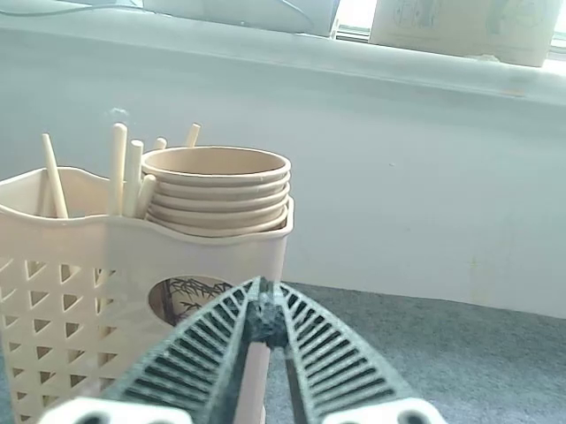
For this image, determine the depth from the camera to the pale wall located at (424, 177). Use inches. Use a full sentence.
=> From the viewpoint of this photo, the pale wall located at (424, 177) is 17.3 inches away.
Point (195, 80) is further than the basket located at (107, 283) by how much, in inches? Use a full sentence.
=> Measured from the camera, point (195, 80) sits behind the basket located at (107, 283) by 9.5 inches.
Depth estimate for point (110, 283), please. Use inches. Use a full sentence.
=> Along the camera's viewing axis, point (110, 283) is 7.3 inches out.
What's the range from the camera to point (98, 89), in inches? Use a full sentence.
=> The range from the camera to point (98, 89) is 17.3 inches.
